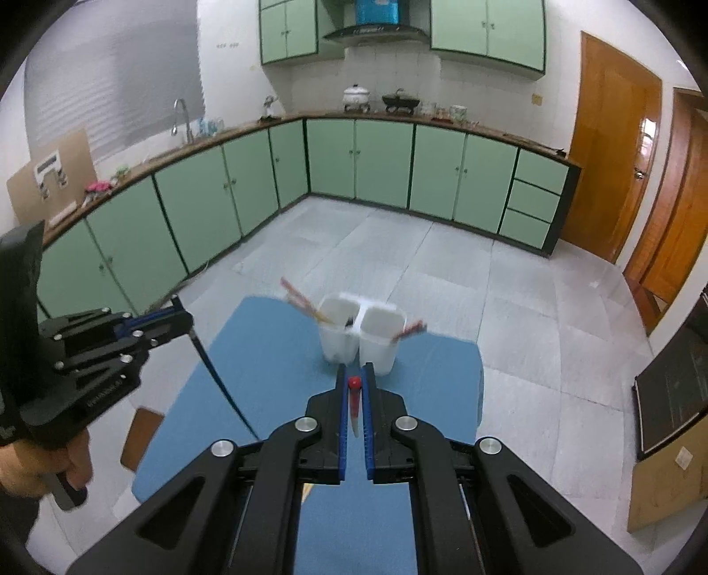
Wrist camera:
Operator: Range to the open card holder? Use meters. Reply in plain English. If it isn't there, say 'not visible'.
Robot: not visible
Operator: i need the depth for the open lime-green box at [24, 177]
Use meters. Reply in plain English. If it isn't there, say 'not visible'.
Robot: not visible
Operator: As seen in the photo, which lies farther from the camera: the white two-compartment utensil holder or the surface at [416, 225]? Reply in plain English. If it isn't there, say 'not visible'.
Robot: The farther one is the surface at [416, 225].
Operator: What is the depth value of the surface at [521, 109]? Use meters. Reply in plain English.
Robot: 1.5 metres or so.
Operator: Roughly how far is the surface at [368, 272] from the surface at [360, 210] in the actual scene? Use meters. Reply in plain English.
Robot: Somewhere around 0.8 metres.
